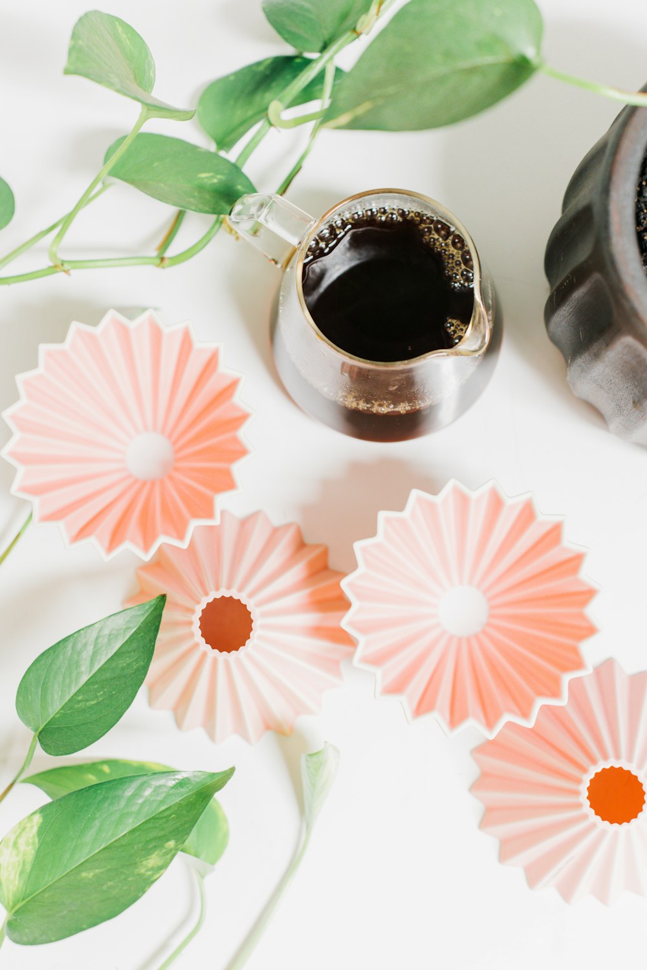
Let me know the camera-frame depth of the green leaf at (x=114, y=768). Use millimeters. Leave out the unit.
586
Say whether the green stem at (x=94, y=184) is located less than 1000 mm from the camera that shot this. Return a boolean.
true
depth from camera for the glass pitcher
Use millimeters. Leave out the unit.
523
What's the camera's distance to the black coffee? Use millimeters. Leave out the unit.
548
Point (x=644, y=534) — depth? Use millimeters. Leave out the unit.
592
